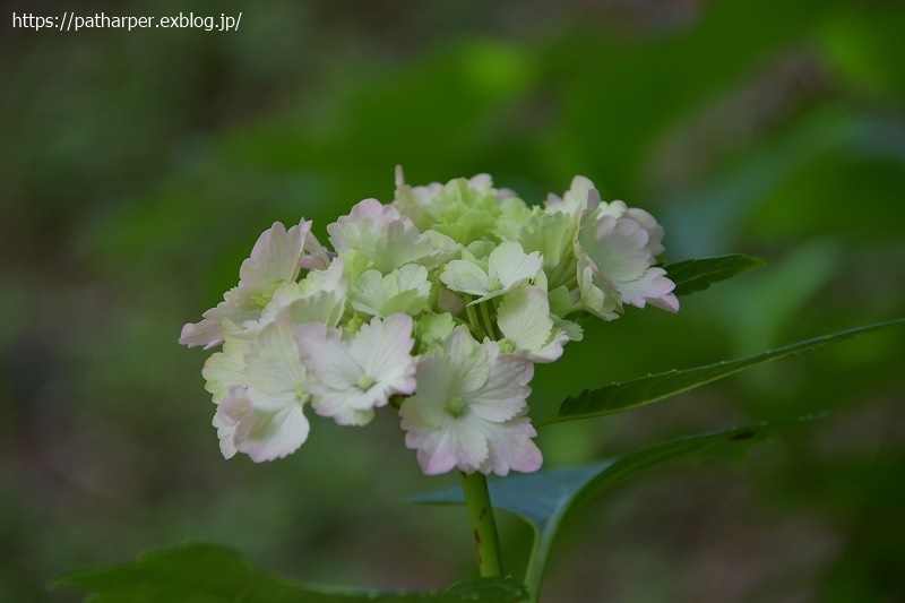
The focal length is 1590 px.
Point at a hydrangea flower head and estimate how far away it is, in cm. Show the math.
Pixel: (421, 318)
Opposite edges: (207, 379), (662, 250)
Span in pixels = sqrt((662 - 207)^2 + (379 - 250)^2) = 473 px
Physical span ≈ 12.2 cm
Distance = focal length * physical span / span in pixels = 1590 * 12.2 / 473 = 41.0 cm
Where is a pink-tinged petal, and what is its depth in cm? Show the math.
Pixel: (259, 428)
Opposite edges: (214, 419), (307, 437)
Span in pixels = sqrt((307 - 214)^2 + (437 - 419)^2) = 95 px
Physical span ≈ 2.4 cm
Distance = focal length * physical span / span in pixels = 1590 * 2.4 / 95 = 40.2 cm
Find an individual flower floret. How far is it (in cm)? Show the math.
Pixel: (258, 281)
Opposite edges: (189, 346), (310, 231)
Span in pixels = sqrt((310 - 189)^2 + (346 - 231)^2) = 167 px
Physical span ≈ 4.5 cm
Distance = focal length * physical span / span in pixels = 1590 * 4.5 / 167 = 42.8 cm
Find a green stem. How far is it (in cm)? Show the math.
Pixel: (482, 523)
Opposite edges: (472, 473), (493, 575)
Span in pixels = sqrt((493 - 472)^2 + (575 - 473)^2) = 104 px
Physical span ≈ 2.8 cm
Distance = focal length * physical span / span in pixels = 1590 * 2.8 / 104 = 42.8 cm
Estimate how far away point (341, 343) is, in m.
0.40
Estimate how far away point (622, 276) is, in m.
0.44
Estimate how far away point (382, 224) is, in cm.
42.1
